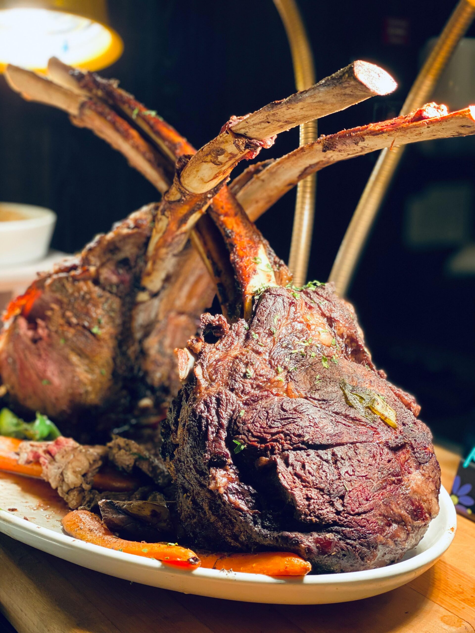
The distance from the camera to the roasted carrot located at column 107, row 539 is 57 centimeters.
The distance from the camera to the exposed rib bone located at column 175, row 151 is 77 centimeters.
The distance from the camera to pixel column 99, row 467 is 70 centimeters.
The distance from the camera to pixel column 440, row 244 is 102 centimeters.
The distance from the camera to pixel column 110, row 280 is 82 centimeters.
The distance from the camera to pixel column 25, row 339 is 82 centimeters.
